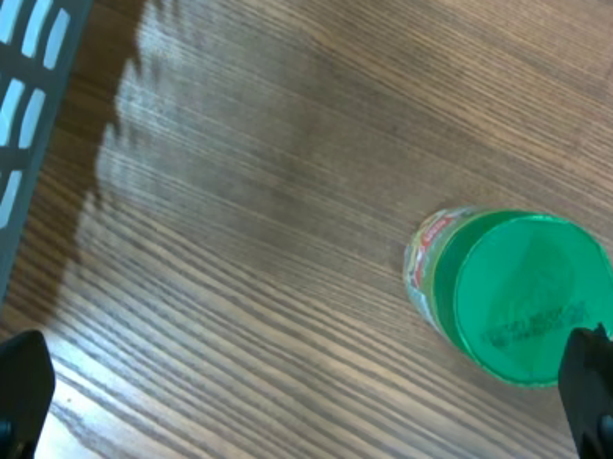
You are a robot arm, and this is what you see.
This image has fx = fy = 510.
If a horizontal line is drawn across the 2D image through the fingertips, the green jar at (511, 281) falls above it.
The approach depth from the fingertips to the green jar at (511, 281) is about 85 millimeters.
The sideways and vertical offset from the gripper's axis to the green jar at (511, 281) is 78 millimeters right and 47 millimeters down.
